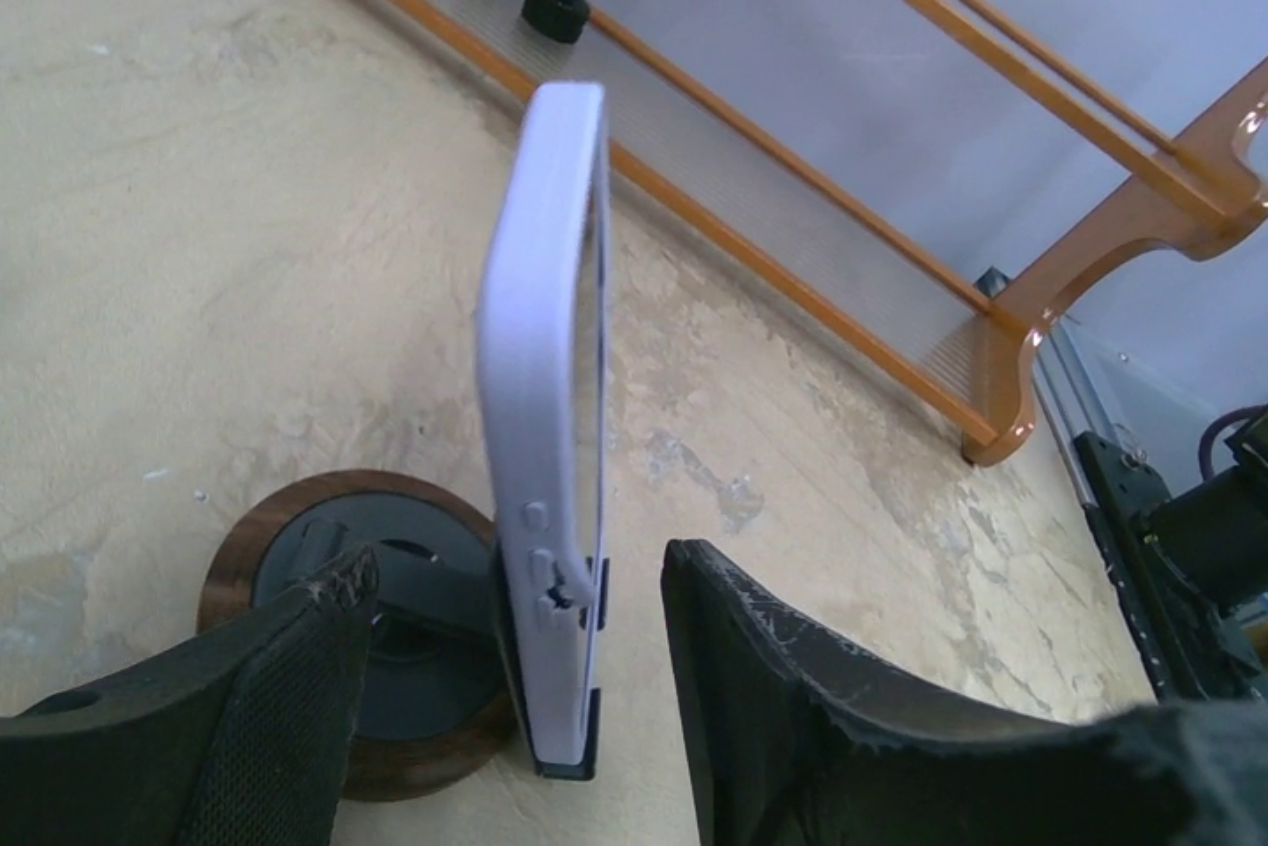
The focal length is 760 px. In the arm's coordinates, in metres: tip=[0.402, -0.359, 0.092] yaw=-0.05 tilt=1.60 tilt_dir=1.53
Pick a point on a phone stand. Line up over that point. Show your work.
Phone stand: at (279, 550)
Where the gripper would land: (433, 699)
Gap right in the picture: about -0.047 m
Gap up in the picture: about 0.030 m
Picture right, in the arm's axes = (cos(yaw), sin(yaw)) = (cos(-0.05), sin(-0.05)) = (0.999, -0.050)
Picture up, in the arm's axes = (-sin(yaw), cos(yaw)) = (0.050, 0.999)
Move = gap right * picture right + gap up * picture up = -0.047 * (0.999, -0.050) + 0.030 * (0.050, 0.999) = (-0.045, 0.032) m
Goal = tip + move = (0.402, -0.359) + (-0.045, 0.032) = (0.357, -0.327) m
Length of the move = sqrt((-0.045)^2 + 0.032^2) = 0.055 m
Lined up already (within 0.02 m)? 0.055 >= 0.02, so no
